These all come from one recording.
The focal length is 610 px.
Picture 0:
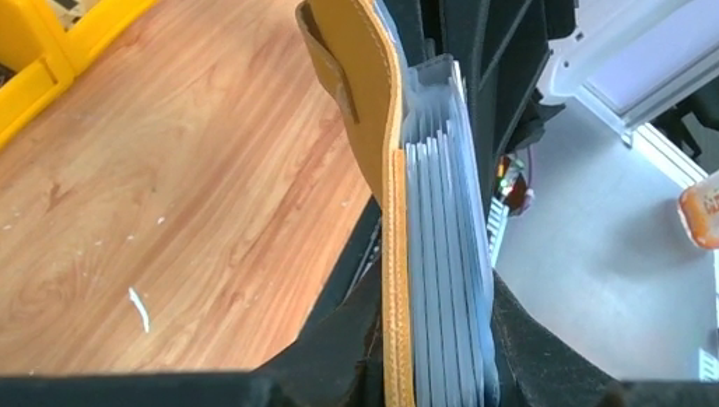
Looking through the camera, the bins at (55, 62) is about 45.6 centimeters away.
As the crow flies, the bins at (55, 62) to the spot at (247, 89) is 16.7 centimeters.
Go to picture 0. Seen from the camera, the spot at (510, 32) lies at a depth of 16.2 centimeters.
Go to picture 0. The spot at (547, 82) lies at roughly 53.0 centimeters from the camera.
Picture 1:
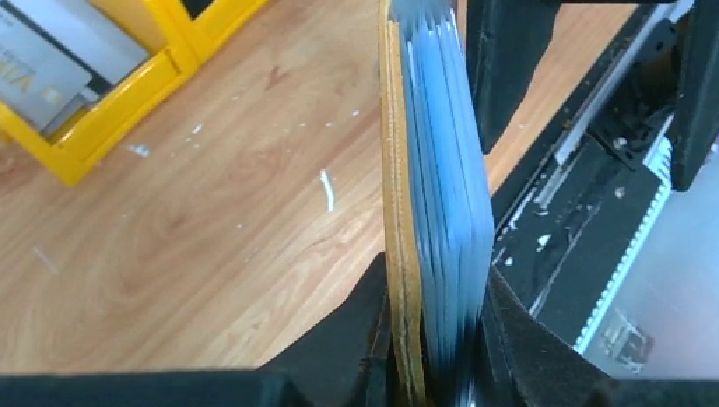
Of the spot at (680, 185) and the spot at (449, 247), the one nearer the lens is the spot at (449, 247).
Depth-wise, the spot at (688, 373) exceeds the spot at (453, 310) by 46.2 centimeters.
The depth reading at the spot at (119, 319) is 42.7 centimeters.
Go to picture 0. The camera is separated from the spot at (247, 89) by 58.2 centimeters.
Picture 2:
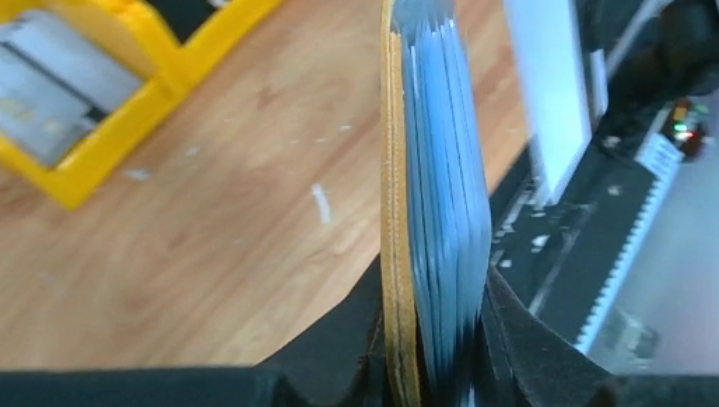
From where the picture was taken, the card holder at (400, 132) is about 10.1 centimeters away.
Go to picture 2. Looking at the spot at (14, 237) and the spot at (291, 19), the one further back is the spot at (291, 19).
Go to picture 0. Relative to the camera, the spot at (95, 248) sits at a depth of 45.6 centimeters.
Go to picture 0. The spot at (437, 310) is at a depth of 8.7 centimeters.
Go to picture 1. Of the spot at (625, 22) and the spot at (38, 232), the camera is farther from the spot at (625, 22).
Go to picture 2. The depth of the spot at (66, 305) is 44.0 centimeters.
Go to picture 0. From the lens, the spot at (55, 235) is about 44.8 centimeters away.
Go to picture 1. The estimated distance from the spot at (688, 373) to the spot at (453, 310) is 57.7 centimeters.
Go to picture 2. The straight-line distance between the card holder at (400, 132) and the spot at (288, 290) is 39.1 centimeters.
